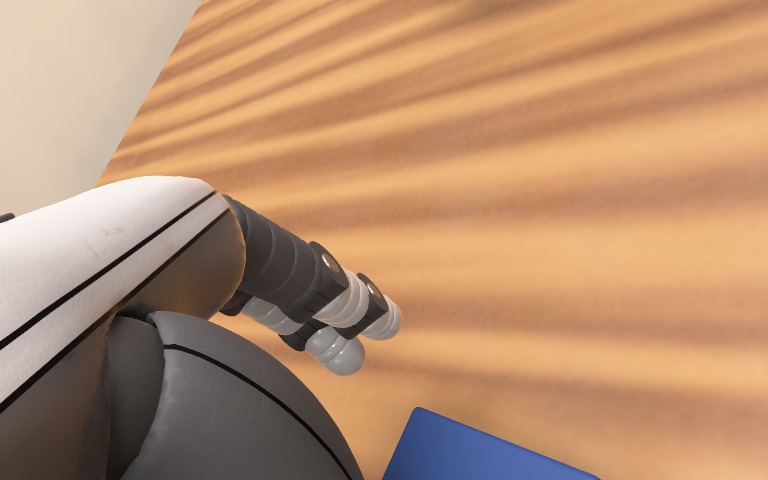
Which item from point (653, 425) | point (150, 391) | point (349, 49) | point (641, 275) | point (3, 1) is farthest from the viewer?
point (3, 1)

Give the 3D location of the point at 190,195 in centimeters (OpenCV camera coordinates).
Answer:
(-3.5, -0.8, 12.1)

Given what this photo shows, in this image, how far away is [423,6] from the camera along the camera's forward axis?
0.42m

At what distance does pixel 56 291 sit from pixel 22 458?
0.02 metres

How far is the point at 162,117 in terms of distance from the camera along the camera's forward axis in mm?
650

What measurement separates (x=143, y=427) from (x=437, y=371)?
19.0 centimetres

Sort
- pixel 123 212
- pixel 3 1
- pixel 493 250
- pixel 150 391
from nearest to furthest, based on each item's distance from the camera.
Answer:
pixel 150 391, pixel 123 212, pixel 493 250, pixel 3 1

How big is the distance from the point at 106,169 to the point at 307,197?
37.5 centimetres

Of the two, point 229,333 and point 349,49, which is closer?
point 229,333

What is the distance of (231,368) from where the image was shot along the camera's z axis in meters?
0.09

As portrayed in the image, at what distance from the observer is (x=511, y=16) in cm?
35.4

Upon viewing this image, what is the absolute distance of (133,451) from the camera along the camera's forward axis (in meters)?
0.08

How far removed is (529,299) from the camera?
0.819 feet

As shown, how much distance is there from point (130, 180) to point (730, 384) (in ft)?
0.55

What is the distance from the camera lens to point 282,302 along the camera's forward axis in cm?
16.4

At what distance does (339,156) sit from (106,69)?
0.47 metres

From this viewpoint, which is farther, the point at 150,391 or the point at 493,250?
the point at 493,250

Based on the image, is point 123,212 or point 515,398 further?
point 515,398

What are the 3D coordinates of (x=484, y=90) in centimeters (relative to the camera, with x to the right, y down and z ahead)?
(5.0, -7.5, 33.6)

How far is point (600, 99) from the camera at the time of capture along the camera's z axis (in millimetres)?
280

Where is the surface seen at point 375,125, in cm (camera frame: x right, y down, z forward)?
(-0.5, -6.6, 38.6)

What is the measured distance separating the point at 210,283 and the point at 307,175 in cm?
29.9

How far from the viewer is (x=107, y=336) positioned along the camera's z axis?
0.260 feet
